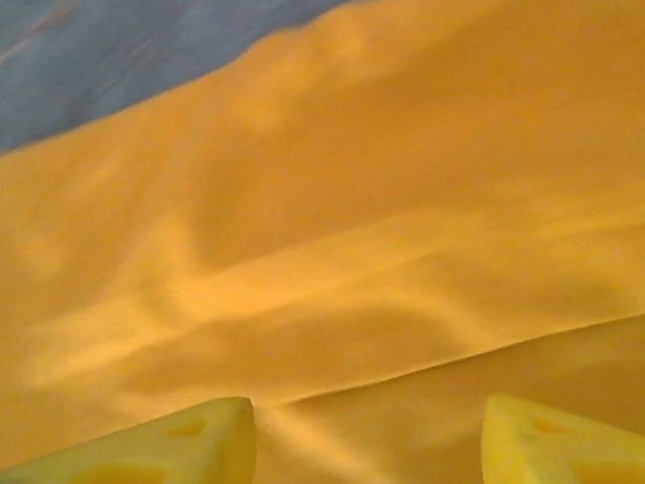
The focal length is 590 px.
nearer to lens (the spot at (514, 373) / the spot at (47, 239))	The spot at (514, 373)
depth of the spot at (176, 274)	19cm
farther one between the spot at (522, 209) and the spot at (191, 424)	The spot at (522, 209)
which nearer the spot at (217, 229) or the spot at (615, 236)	The spot at (615, 236)
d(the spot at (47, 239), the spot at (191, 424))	17cm
